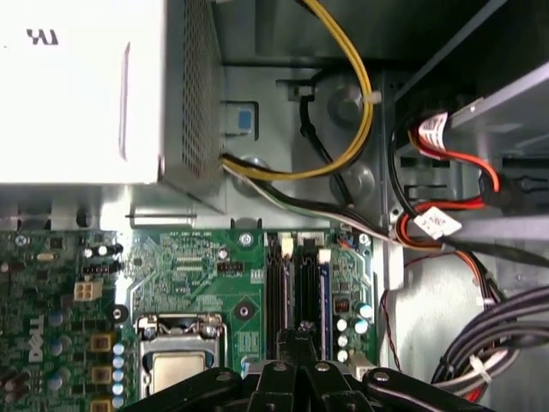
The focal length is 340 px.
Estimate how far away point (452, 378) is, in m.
0.162
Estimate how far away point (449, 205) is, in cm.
16.3
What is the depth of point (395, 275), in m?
0.217
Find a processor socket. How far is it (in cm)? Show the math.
Pixel: (184, 345)
Edges: (140, 356), (226, 352)
Span in pixels = √((226 - 140)² + (356 - 352)²) = 86 px
Physical span ≈ 4.9 cm
Depth = focal length × physical span / span in pixels = 340 × 4.9 / 86 = 19.4 cm
